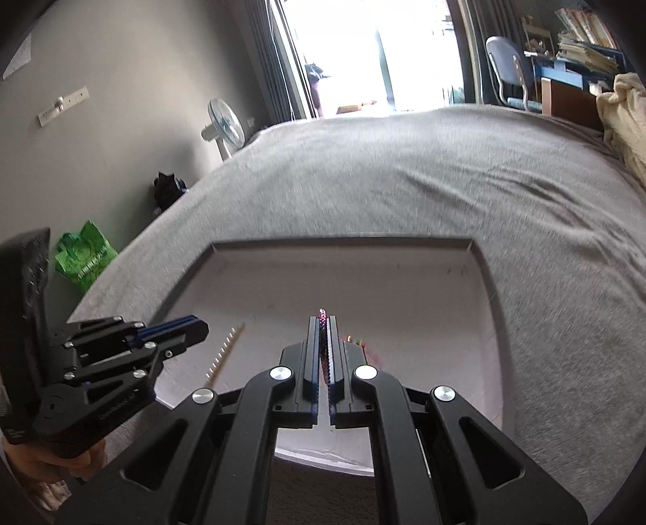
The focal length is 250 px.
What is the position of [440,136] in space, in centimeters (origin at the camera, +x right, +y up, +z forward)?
(29.7, 31.7, 50.1)

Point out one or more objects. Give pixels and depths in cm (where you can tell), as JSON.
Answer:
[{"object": "fan", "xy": [224, 125], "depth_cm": 143.6}, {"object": "green bag", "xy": [82, 254]}]

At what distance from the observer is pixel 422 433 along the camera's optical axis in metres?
0.064

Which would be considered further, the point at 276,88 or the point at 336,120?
the point at 276,88

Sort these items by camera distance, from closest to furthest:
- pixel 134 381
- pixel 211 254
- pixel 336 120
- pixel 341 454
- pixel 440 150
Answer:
pixel 134 381 → pixel 341 454 → pixel 211 254 → pixel 440 150 → pixel 336 120

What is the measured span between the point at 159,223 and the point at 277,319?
0.434 metres

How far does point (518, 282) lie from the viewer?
0.594 feet

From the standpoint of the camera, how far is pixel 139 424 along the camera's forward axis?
0.152 m

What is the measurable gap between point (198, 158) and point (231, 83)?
0.861 meters

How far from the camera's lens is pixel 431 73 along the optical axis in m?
1.686

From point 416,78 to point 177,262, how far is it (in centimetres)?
262.3

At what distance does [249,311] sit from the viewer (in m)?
0.239

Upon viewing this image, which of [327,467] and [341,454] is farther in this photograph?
[341,454]

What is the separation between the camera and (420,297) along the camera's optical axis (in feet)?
0.678

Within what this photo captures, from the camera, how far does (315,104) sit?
234.3 cm

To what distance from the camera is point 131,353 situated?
0.369 feet

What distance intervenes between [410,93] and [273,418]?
275.8cm

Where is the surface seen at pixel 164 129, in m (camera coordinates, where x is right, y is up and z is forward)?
(-1.051, 0.918, 1.249)
